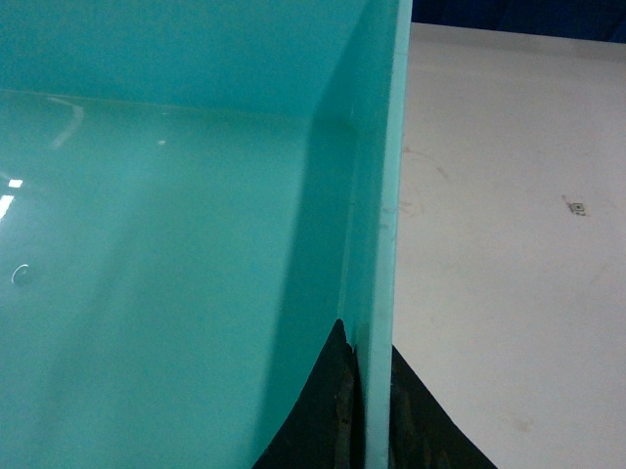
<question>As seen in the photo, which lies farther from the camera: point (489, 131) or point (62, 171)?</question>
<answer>point (489, 131)</answer>
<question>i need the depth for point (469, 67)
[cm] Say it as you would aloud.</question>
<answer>thirty-six centimetres</answer>
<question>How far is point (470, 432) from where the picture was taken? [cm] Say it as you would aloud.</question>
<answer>twenty-three centimetres</answer>
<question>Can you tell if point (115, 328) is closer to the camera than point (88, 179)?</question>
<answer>yes</answer>
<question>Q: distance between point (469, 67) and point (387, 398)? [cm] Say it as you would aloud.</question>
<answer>thirty-seven centimetres</answer>
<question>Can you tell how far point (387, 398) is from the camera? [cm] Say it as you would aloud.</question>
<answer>seven centimetres</answer>
